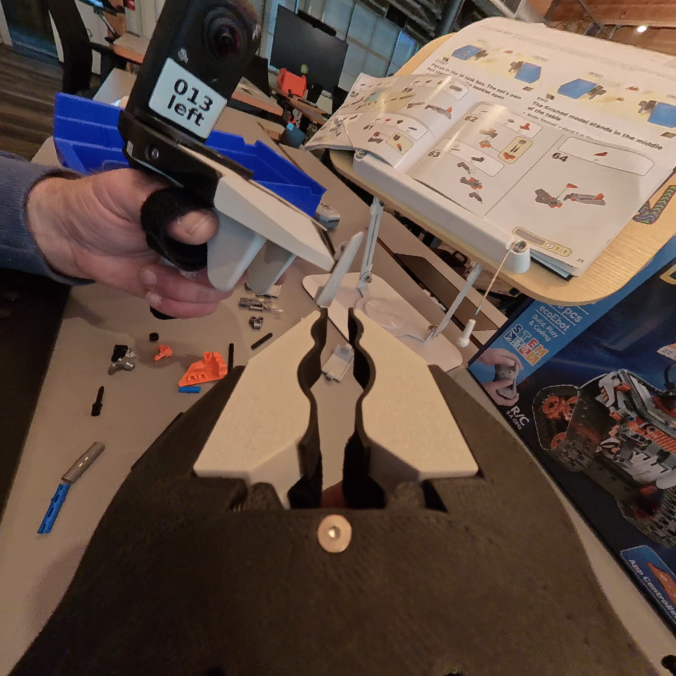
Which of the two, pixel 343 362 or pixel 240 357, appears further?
pixel 343 362

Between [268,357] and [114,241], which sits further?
[114,241]

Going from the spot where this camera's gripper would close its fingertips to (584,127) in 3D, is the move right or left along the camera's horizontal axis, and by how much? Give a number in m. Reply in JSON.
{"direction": "right", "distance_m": 0.231}

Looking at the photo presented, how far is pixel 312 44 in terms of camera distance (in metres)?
4.81

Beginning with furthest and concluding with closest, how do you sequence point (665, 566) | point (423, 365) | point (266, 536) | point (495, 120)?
point (495, 120)
point (665, 566)
point (423, 365)
point (266, 536)

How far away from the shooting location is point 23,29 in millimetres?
3799

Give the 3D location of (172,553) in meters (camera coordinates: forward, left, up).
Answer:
(0.047, 0.027, -0.036)

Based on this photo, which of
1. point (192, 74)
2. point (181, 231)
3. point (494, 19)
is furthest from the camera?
point (494, 19)

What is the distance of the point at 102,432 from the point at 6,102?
4017 mm

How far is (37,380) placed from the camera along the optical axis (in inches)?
7.70

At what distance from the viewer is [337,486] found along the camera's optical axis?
0.22m

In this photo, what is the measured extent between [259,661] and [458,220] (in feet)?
0.95

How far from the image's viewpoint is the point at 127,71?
4.433 ft

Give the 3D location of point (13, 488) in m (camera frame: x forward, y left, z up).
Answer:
(0.160, 0.183, -0.085)

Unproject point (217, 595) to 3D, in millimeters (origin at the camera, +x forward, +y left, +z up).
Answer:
(42, 18, -38)

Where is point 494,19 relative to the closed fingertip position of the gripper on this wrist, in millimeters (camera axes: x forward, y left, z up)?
(197, -193, 378)

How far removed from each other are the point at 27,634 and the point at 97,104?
1.750ft

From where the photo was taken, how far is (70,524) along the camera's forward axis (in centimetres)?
15.7

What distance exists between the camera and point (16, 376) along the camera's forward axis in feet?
0.61

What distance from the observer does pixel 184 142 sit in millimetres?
158

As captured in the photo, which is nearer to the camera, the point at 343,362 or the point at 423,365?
the point at 423,365

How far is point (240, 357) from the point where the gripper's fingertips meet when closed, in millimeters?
164

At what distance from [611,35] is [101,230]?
23.616ft

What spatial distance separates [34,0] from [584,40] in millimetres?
6859

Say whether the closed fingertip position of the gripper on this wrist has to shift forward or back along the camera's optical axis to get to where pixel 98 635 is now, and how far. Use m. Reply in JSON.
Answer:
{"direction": "back", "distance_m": 0.114}

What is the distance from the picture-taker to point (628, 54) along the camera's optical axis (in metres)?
0.28

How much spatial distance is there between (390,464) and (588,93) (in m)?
0.41
